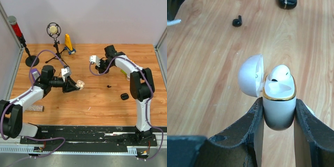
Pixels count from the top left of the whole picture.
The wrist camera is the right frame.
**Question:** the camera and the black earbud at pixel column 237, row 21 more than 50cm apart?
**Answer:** no

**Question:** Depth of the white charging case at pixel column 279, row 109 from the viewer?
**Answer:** 11.3cm.

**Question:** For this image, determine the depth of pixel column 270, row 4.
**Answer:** That's 40.7cm.

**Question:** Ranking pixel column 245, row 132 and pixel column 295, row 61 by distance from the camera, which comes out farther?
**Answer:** That would be pixel column 295, row 61.

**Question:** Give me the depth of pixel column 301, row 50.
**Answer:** About 36.0cm from the camera.

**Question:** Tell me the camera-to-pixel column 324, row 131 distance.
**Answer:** I'd say 8.2cm.

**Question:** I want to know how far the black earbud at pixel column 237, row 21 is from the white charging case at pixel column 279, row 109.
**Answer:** Straight line: 29.0cm.

